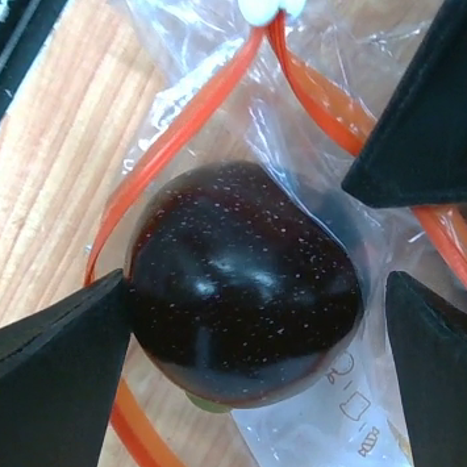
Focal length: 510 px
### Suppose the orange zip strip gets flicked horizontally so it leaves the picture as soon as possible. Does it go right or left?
right

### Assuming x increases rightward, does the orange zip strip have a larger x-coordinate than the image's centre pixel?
yes

